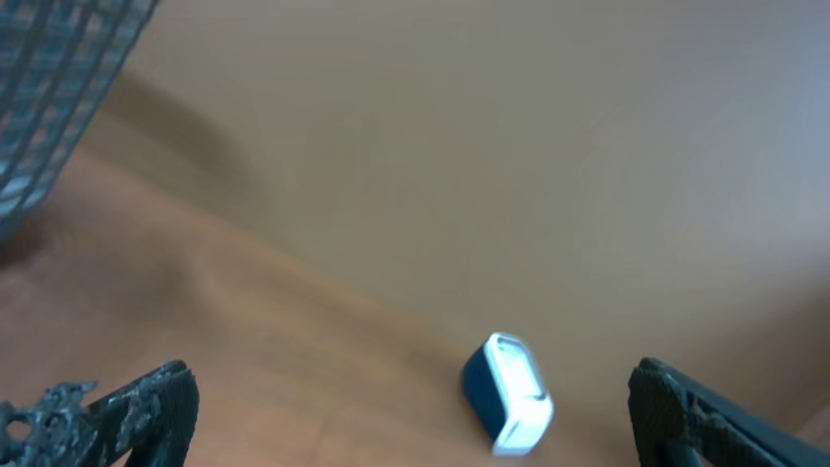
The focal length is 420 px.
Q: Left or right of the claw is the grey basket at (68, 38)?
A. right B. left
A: B.
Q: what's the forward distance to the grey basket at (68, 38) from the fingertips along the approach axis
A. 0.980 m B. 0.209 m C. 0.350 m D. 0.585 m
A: B.
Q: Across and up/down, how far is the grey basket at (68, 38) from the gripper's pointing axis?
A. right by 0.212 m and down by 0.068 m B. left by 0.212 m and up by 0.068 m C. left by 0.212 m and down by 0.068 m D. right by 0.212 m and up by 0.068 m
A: B.
